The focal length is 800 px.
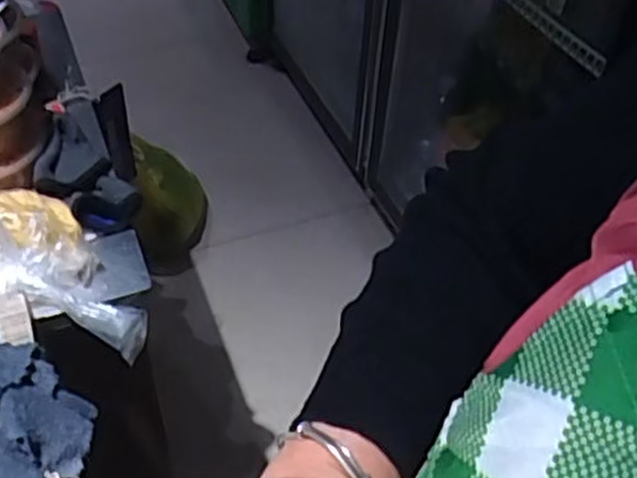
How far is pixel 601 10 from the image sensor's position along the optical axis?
122.4 centimetres

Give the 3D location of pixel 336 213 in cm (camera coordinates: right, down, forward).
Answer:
(3.9, -6.2, 201.0)

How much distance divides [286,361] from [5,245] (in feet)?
3.46

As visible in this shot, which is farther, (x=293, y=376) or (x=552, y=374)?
(x=293, y=376)

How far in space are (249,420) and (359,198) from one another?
2.231 ft

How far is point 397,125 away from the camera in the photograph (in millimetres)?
1858

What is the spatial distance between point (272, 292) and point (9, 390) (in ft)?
4.29

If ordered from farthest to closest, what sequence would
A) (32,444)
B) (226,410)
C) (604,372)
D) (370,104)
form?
(370,104) → (226,410) → (32,444) → (604,372)

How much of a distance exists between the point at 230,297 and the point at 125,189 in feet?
3.52

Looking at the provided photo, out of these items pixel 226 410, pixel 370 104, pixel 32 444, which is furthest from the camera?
pixel 370 104

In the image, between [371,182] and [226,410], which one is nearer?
[226,410]

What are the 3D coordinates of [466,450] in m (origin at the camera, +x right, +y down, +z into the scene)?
(0.048, 0.070, 0.264)

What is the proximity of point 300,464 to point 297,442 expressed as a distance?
1.5 centimetres

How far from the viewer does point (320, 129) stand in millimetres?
2275

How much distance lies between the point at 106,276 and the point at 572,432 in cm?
60.6

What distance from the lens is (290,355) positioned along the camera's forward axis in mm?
1755

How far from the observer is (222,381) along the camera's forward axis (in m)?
1.70

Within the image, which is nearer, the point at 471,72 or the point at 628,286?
the point at 628,286

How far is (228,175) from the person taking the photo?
6.973 feet

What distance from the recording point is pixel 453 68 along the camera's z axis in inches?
72.01

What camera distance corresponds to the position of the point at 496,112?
1.54 meters

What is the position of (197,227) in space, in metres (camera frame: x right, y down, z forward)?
(-0.299, -0.028, 1.929)

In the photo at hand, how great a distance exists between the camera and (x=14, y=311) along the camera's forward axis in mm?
669
